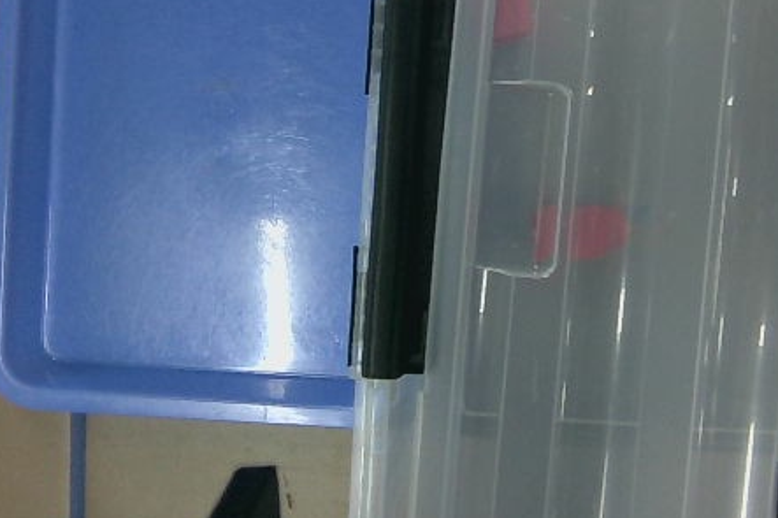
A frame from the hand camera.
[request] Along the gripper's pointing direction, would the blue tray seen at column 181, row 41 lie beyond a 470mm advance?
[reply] No.
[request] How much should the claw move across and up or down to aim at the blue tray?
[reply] Left 197mm and up 108mm.
